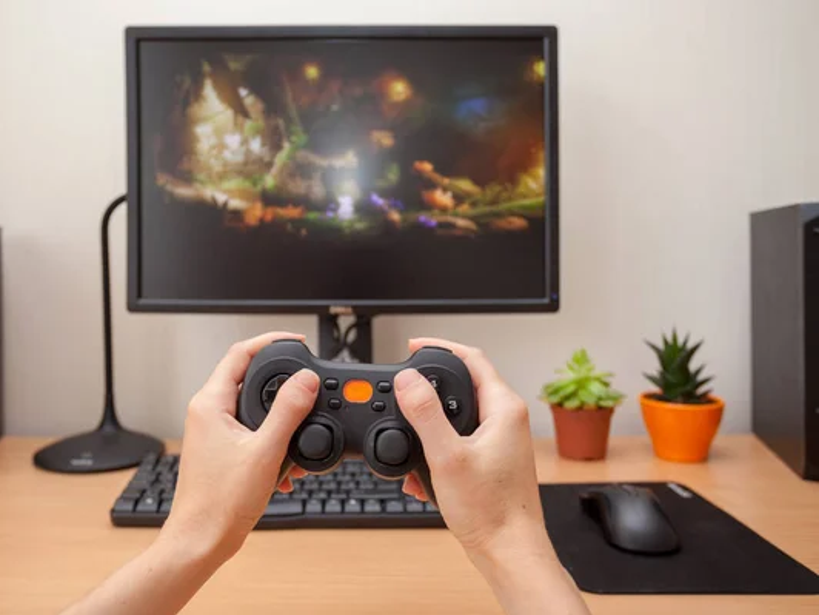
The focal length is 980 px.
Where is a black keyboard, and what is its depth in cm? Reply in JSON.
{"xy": [293, 507], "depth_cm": 92.7}
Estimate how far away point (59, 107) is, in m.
1.280
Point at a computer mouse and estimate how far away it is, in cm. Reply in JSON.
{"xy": [631, 518], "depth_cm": 88.3}
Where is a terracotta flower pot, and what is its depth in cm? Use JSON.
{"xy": [681, 427], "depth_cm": 111.4}
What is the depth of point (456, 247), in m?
1.134
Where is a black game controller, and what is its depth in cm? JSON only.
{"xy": [356, 409], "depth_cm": 74.9}
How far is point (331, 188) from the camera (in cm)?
113.2
